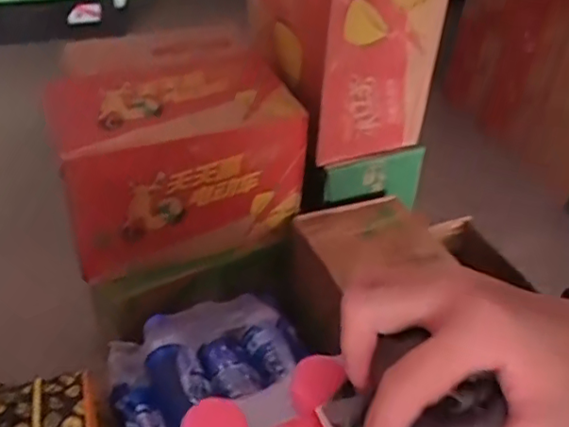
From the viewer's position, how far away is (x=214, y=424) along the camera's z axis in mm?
287

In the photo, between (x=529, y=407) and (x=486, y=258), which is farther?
(x=486, y=258)

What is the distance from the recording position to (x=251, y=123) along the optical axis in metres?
0.835

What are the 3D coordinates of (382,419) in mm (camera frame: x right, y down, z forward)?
(42, 88, 252)

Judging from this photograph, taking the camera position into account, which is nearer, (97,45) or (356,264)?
(356,264)

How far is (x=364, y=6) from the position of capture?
77.5cm

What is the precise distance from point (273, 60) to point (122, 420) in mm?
578

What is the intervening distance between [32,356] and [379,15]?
1.630m

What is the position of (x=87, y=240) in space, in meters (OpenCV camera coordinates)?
(-0.261, 0.036, 0.786)

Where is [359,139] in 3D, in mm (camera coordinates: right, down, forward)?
(118, -117, 940)

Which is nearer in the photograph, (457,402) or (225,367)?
(457,402)

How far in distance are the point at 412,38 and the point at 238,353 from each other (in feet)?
1.554

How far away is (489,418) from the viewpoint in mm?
249

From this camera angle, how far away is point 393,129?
0.957 m

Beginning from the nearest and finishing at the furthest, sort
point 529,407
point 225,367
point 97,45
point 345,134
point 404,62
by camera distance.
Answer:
1. point 529,407
2. point 225,367
3. point 404,62
4. point 345,134
5. point 97,45

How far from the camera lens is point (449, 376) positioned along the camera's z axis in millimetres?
245

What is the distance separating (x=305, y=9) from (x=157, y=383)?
0.514 meters

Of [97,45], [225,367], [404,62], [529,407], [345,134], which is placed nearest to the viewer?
[529,407]

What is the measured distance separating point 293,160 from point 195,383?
0.351 m

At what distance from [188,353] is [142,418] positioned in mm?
93

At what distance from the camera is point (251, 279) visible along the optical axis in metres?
0.968

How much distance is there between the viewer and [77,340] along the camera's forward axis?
1.890 metres

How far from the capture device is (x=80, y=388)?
2.271 feet
